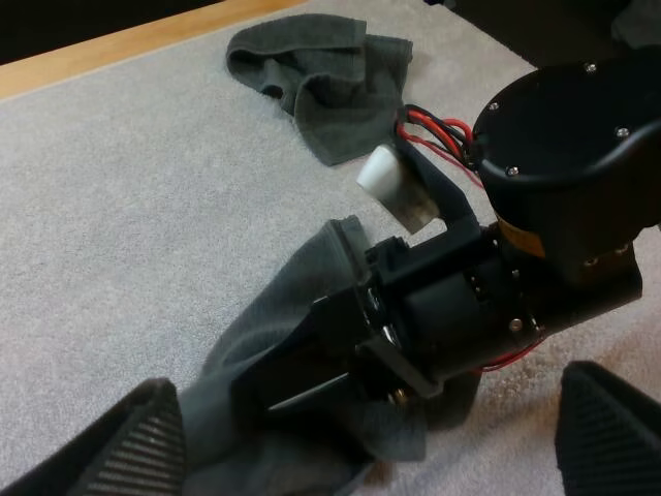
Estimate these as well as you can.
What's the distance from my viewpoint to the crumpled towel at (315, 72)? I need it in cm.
Estimated at 59.6 cm.
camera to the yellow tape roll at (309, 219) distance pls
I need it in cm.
There isn't a yellow tape roll in this view.
